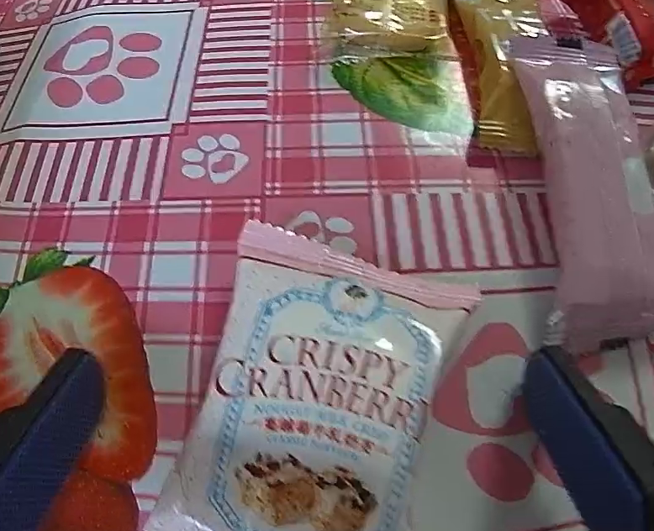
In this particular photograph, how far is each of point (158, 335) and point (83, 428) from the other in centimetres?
3.1

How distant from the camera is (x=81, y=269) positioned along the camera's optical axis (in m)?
0.13

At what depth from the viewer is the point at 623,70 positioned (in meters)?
0.15

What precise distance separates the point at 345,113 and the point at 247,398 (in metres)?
0.09

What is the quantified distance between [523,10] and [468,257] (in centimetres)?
10.4

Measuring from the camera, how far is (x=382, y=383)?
0.10 m

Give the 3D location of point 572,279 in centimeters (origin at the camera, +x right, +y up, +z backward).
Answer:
(5.7, -0.4, -11.1)

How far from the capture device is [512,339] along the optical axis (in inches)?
4.72

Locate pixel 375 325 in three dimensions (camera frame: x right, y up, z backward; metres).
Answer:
(0.010, -0.013, -0.106)

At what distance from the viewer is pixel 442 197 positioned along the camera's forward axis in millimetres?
139

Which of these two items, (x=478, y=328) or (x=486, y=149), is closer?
(x=478, y=328)

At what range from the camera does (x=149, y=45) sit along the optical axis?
16.8 cm

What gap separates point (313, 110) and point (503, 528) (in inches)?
4.97

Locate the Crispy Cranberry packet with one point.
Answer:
(308, 418)

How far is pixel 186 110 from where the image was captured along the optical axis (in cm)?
15.2

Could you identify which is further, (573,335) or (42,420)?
(573,335)

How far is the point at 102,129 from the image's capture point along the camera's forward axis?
149mm

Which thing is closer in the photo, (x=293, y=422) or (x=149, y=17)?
(x=293, y=422)
